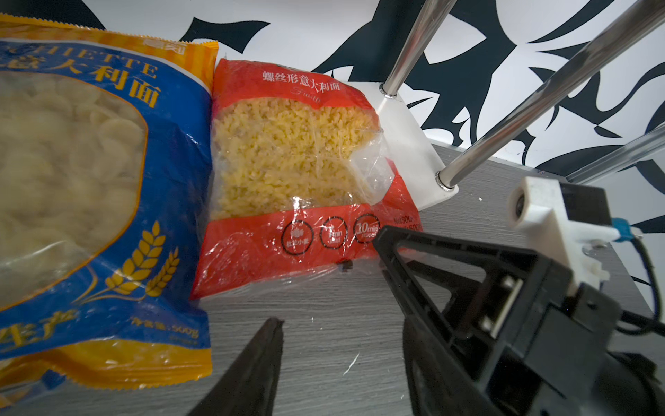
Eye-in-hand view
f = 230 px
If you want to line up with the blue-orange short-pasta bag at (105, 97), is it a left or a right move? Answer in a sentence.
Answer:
From the hand's current position, the blue-orange short-pasta bag at (105, 97) is to the left.
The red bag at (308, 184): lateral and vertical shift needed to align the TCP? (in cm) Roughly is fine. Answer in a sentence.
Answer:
For the TCP to aim directly at the red bag at (308, 184), the required in-plane correction is 2 centimetres to the left and 2 centimetres up.
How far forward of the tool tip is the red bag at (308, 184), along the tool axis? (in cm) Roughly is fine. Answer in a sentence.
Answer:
The red bag at (308, 184) lies ahead of the gripper tips, along the gripper axis, by 10 centimetres.
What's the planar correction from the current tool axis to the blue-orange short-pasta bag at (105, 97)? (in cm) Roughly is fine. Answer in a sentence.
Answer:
To center the blue-orange short-pasta bag at (105, 97) on the tool axis, the gripper moves 14 centimetres to the left and 8 centimetres up.
